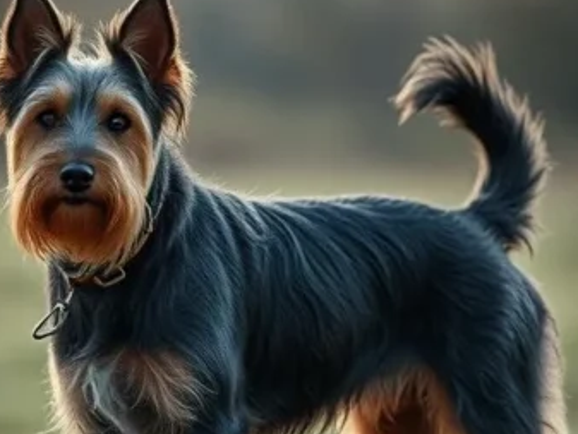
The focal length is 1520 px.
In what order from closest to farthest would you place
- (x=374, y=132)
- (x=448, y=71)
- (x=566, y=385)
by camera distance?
(x=448, y=71) < (x=566, y=385) < (x=374, y=132)

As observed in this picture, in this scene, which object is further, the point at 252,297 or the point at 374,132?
the point at 374,132

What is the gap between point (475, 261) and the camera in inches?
264

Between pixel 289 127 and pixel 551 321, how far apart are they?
36.8 m

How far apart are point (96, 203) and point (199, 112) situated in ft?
126

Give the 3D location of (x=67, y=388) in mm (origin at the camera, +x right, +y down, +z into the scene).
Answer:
(-898, 696, 6128)

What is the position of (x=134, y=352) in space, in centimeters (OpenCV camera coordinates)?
(-60, 53, 593)

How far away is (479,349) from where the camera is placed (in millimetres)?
6579

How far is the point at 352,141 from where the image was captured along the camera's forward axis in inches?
1671

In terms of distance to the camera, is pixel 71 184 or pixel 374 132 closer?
pixel 71 184

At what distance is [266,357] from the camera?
6.39 metres

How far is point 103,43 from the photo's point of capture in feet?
20.3

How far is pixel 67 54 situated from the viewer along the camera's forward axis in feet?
20.4

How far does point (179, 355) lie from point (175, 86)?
114cm

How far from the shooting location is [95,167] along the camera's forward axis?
576 cm

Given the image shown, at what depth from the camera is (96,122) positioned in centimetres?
592

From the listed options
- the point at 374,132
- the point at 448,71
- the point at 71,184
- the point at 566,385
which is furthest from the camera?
the point at 374,132

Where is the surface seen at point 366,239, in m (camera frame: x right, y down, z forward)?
(0.34, 0.10, 6.71)

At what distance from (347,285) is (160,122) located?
1079 mm

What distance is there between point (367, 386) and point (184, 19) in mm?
42794

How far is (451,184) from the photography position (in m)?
33.5

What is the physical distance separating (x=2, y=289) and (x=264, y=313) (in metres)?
17.1

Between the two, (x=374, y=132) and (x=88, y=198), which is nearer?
(x=88, y=198)
